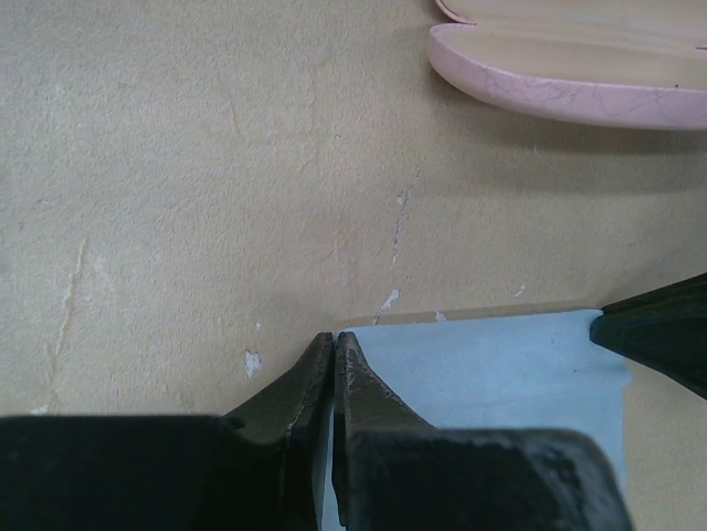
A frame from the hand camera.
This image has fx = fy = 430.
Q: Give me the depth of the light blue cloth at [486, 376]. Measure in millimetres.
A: 171 millimetres
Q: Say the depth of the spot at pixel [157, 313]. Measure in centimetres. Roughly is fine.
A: 14 centimetres
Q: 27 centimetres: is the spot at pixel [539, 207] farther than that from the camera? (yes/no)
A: no
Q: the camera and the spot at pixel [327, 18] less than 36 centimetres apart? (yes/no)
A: yes
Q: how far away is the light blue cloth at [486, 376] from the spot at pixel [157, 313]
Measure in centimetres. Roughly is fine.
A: 12 centimetres
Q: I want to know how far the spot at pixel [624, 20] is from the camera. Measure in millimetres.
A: 187 millimetres
